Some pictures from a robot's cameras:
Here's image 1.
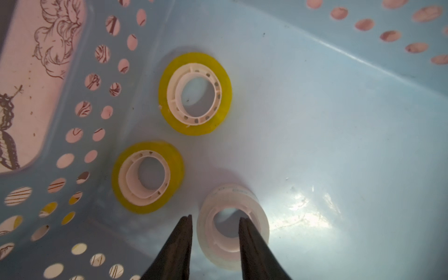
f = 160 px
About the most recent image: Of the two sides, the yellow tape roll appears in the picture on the left.
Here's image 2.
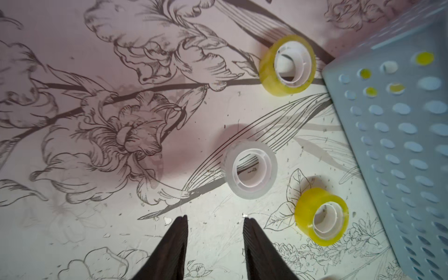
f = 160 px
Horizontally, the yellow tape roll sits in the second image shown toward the right.
